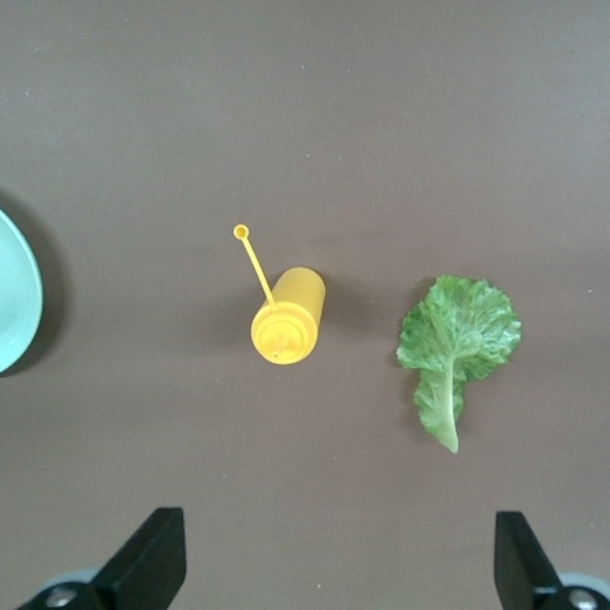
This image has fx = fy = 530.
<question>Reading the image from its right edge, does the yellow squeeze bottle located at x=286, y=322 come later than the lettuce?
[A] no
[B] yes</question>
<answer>B</answer>
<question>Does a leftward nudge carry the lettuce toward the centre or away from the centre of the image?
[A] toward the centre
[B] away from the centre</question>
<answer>A</answer>
